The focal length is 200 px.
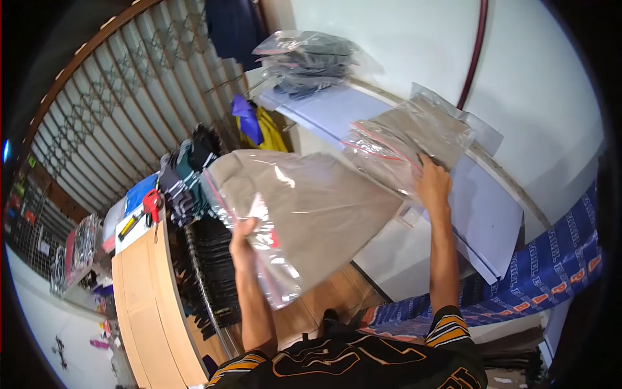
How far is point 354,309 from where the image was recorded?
133.3 cm

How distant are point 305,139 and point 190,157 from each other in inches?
29.64

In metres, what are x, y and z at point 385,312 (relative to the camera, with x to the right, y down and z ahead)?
(0.424, 0.613, 0.894)

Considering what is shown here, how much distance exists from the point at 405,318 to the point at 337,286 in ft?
2.58

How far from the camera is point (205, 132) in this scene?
1010 mm

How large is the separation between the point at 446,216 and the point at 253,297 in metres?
0.43

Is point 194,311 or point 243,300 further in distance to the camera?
point 194,311

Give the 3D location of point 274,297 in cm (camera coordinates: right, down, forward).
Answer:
(-4.9, 14.4, 26.6)

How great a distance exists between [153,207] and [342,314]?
1446 mm

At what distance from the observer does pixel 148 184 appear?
97.9 centimetres

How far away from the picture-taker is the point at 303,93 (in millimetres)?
707

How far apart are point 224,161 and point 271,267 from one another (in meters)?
0.20

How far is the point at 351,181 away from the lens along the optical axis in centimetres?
43.0

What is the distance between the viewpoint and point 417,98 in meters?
0.57

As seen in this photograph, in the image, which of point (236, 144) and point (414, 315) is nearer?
point (414, 315)

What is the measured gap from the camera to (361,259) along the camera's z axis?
1.34 metres

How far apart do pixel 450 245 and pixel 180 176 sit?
123.8 centimetres

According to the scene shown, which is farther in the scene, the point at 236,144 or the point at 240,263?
the point at 236,144

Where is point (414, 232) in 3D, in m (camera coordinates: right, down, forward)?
(0.552, 0.171, 0.914)

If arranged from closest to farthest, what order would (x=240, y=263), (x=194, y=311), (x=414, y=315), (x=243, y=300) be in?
1. (x=240, y=263)
2. (x=243, y=300)
3. (x=414, y=315)
4. (x=194, y=311)

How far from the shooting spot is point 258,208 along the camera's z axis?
29.3cm

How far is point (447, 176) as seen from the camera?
375 mm

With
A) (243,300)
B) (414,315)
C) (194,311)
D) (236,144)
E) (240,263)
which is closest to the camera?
(240,263)
